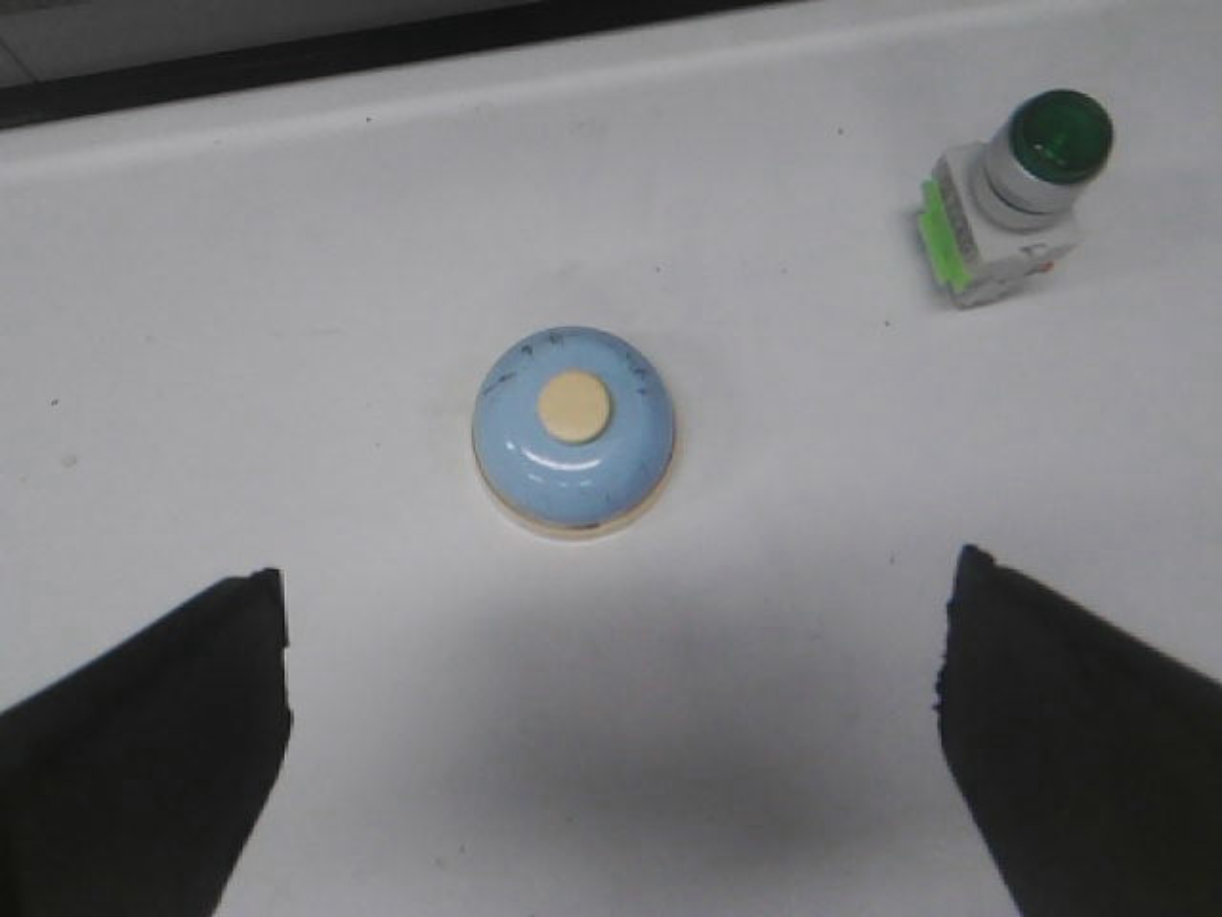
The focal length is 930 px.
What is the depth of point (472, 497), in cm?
29.2
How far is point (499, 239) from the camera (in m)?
0.314
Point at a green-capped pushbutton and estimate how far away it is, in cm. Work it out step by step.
Pixel: (1058, 128)
Edges: (1061, 90), (1061, 184)
Apparent size = 184 - 90 = 94 px
Physical size ≈ 2.4 cm
Distance = focal length * physical size / apparent size = 930 * 2.4 / 94 = 23.7 cm
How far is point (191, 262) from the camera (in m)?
0.308
